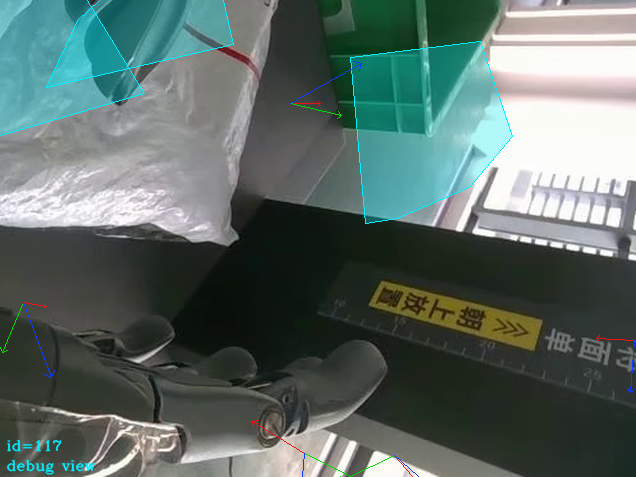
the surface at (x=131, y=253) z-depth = 314 mm
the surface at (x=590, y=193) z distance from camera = 4006 mm
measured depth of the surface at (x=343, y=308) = 341 mm
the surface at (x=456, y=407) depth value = 287 mm
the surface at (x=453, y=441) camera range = 275 mm
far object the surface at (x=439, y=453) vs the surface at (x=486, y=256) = the surface at (x=486, y=256)
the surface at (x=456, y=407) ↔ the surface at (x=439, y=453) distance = 24 mm
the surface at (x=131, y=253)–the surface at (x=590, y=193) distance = 4173 mm
